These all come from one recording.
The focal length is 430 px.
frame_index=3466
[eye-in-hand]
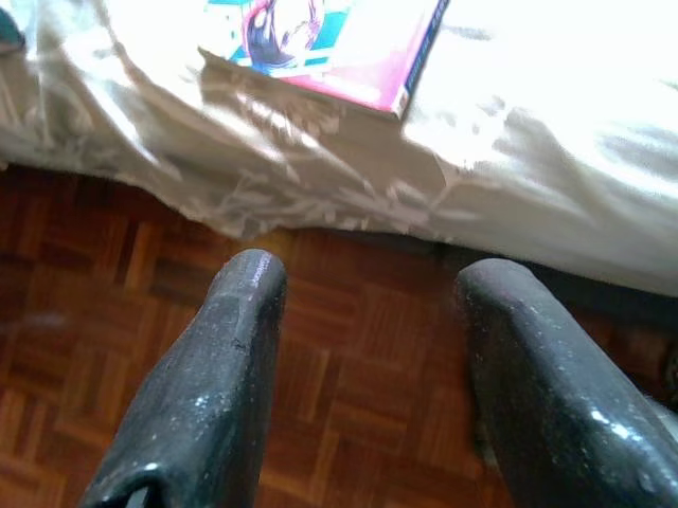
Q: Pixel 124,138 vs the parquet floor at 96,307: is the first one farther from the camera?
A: nope
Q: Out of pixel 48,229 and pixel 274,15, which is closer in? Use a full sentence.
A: Measured from the camera, the closer of pixel 48,229 and pixel 274,15 is pixel 274,15.
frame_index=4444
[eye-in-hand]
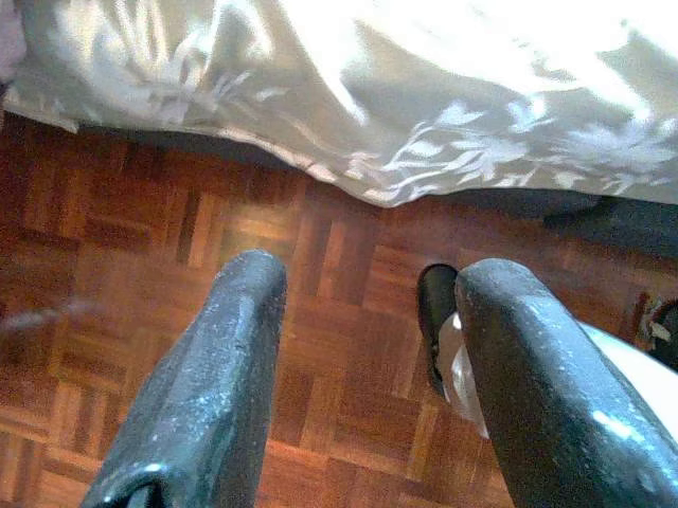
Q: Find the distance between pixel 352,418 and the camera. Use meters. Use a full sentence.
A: In this image, the depth of pixel 352,418 is roughly 0.715 metres.
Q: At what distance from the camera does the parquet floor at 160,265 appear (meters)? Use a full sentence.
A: Seen from the camera, the parquet floor at 160,265 lies at a depth of 0.749 metres.
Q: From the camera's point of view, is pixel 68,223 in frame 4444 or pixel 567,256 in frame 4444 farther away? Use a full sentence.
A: Of pixel 567,256 in frame 4444 and pixel 68,223 in frame 4444, the camera is farther from pixel 68,223 in frame 4444.
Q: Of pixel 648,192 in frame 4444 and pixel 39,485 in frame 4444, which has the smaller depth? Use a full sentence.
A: From the camera's viewpoint, the closer of pixel 648,192 in frame 4444 and pixel 39,485 in frame 4444 is pixel 648,192 in frame 4444.
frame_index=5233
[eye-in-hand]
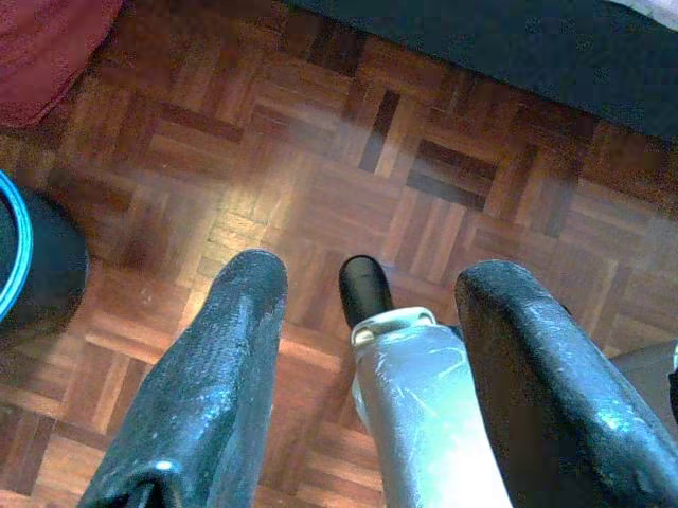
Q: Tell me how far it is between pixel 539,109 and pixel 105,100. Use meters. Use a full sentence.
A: The direct distance between pixel 539,109 and pixel 105,100 works out to 0.683 metres.
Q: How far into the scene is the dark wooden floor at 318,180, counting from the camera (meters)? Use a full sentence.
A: The camera's distance to the dark wooden floor at 318,180 comes out to 0.668 metres.
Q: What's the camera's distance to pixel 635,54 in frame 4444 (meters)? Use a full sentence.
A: The estimated depth of pixel 635,54 in frame 4444 from the camera is 0.233 metres.
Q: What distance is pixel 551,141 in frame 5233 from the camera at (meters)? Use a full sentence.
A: The range from the camera to pixel 551,141 in frame 5233 is 0.675 metres.
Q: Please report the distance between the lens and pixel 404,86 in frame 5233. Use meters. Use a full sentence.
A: Pixel 404,86 in frame 5233 sits 0.668 metres from the camera.
